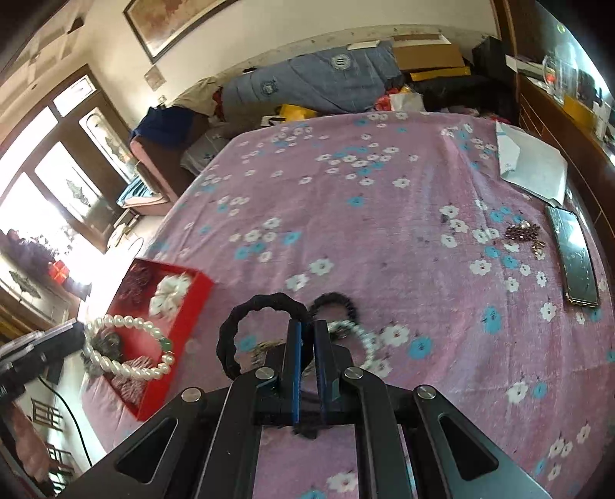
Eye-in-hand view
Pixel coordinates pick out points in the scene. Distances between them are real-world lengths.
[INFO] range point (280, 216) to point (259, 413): 324 millimeters
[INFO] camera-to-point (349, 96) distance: 1163 millimeters
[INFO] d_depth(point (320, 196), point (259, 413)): 296 millimeters
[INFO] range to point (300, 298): 270 millimeters
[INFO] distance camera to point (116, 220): 2682 millimeters
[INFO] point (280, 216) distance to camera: 362 millimeters
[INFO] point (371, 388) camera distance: 69 millimeters
